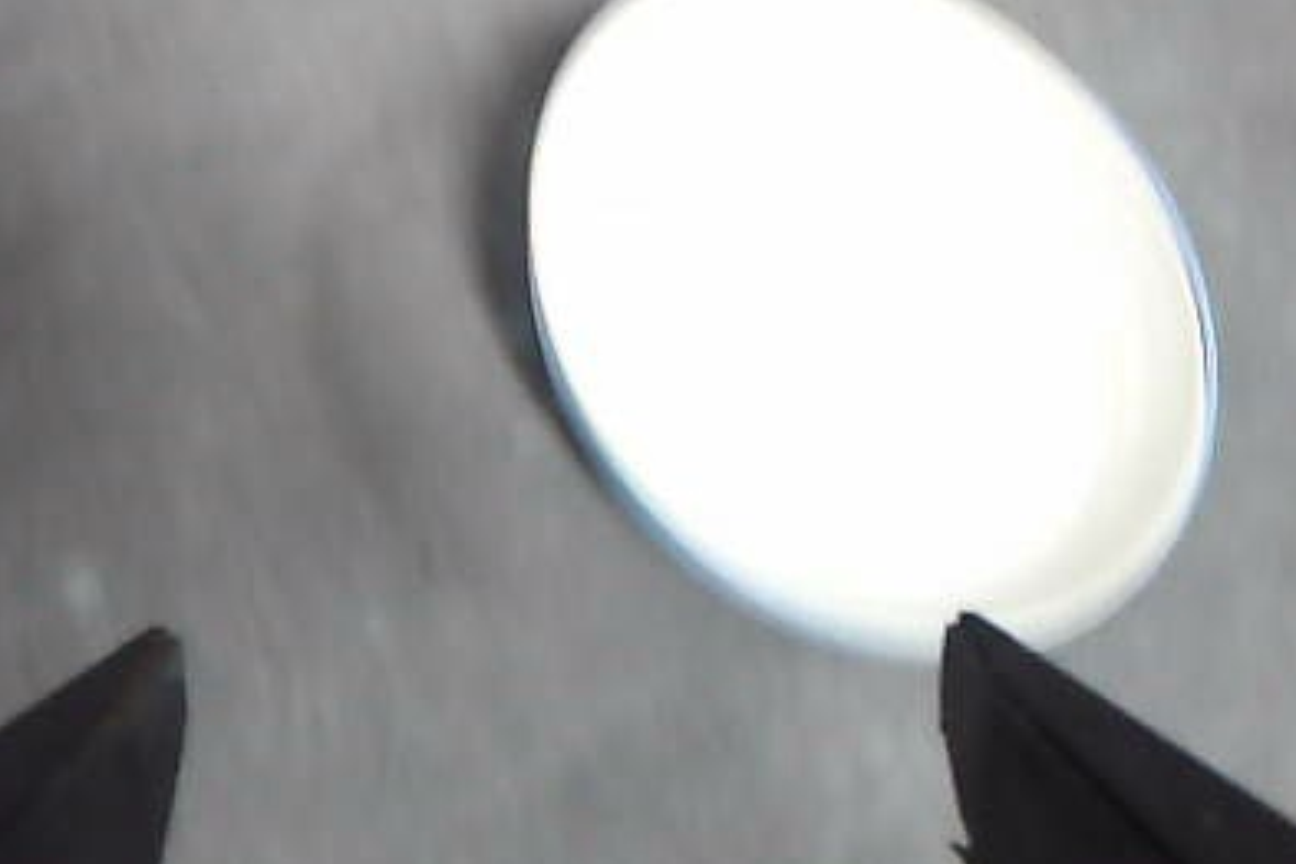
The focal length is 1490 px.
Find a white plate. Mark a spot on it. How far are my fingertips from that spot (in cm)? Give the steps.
Where the fingertips would meet: pixel (581, 665), depth ≈ 12.3 cm
White plate: pixel (868, 295), depth ≈ 43.2 cm
Ahead = object depth − fingertip depth = 43.2 − 12.3 = 30.9 cm
Right of the fingertips ≈ 8.6 cm
Down from the fingertips ≈ -3.3 cm
Total distance = √(ahead² + right² + down²) = √(30.9² + 8.6² + (-3.3)²) = 32.2 cm
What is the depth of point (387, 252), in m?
0.401
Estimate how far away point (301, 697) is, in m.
0.350
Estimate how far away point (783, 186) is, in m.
0.438
